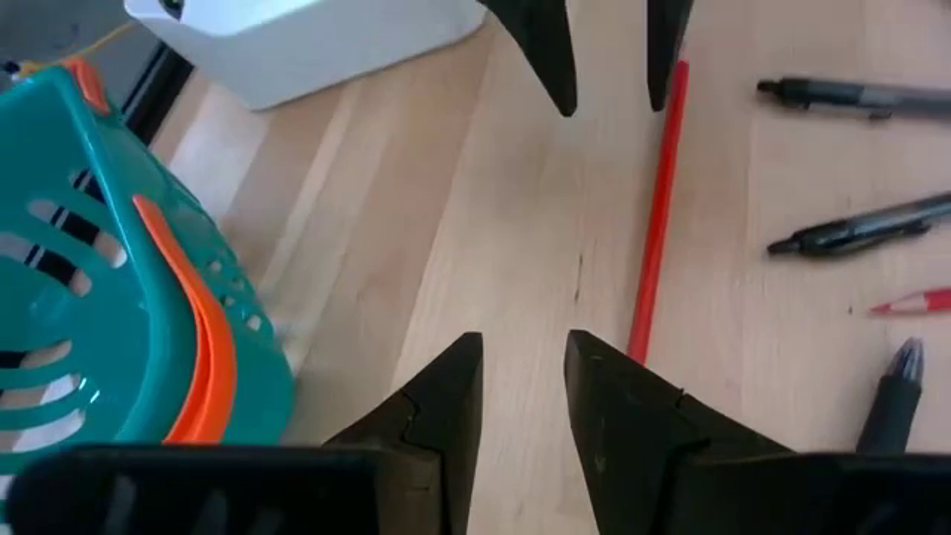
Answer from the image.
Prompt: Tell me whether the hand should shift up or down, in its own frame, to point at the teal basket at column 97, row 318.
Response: In the gripper's own frame, pointing straight at the teal basket at column 97, row 318 requires the gripper to move down.

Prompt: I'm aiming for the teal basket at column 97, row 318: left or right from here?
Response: Left!

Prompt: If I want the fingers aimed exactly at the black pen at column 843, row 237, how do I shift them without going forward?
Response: About 13.0 cm to the right and 0.6 cm up.

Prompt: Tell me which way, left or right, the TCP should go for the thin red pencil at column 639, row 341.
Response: Right, judging by the image.

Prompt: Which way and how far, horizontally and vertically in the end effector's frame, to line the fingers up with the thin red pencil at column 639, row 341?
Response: To line the gripper up with the thin red pencil at column 639, row 341 in its own frame, it should move 5.4 cm to the right and 3.6 cm down.

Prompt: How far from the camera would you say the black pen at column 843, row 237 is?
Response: Approximately 18.4 cm.

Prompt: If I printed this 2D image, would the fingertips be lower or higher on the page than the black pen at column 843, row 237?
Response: The fingertips are lower in the 2D image.

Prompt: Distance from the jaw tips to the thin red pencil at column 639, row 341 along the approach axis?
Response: About 7.6 cm, forward only.

